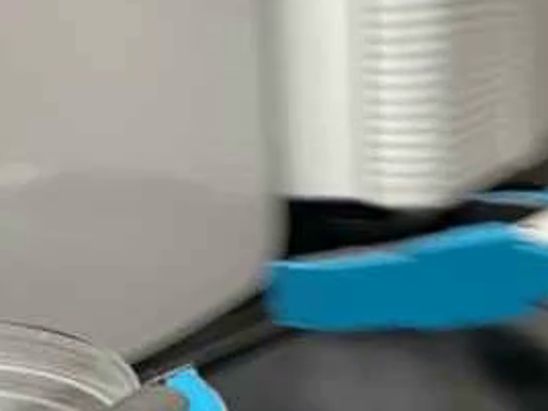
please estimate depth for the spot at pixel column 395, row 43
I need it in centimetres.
47.6 cm
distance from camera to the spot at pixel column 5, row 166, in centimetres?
31.7 cm
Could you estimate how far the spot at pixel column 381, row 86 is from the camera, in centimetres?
48.6 cm
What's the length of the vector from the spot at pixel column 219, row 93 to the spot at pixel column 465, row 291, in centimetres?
15.7 cm
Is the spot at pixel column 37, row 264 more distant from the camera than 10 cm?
yes
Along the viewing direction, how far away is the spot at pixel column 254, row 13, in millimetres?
452 mm
